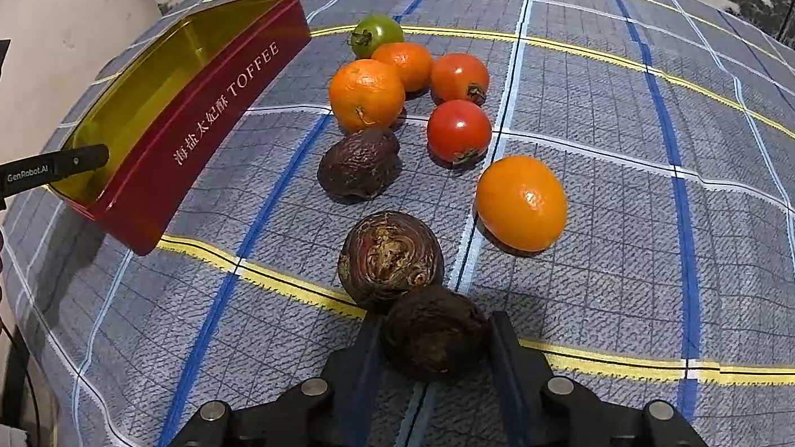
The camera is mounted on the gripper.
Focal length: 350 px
Query: Edge to edge, how wide is the dark brown fruit near (360, 165)?
Result: Around 3.9 cm across.
Query: need width of the red tomato near (457, 124)
Result: Around 2.9 cm across.
Query: Could you check which is nearer to the camera, the green fruit near (376, 30) or the red tomato near (457, 124)?
Result: The red tomato is closer to the camera.
Query: Give the depth of the dark wrinkled fruit near (391, 254) relative to the camera.
Result: Depth: 11.9 cm.
